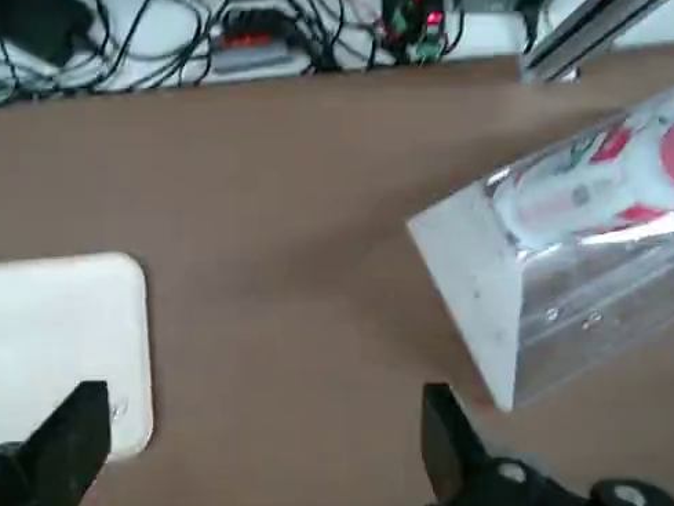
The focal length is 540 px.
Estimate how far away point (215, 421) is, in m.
0.591
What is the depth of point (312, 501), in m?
0.583
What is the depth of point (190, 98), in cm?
64.9
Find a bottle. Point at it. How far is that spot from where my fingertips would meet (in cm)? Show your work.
Where the fingertips would meet: at (269, 390), depth ≈ 15.6 cm
Bottle: at (623, 175), depth ≈ 29.5 cm
Forward = object depth - fingertip depth = 29.5 - 15.6 = 13.9 cm
Right of the fingertips ≈ 18.9 cm
Down from the fingertips ≈ -7.4 cm
Total distance = sqrt(forward^2 + right^2 + down^2) = sqrt(13.9^2 + 18.9^2 + (-7.4)^2) = 24.6 cm
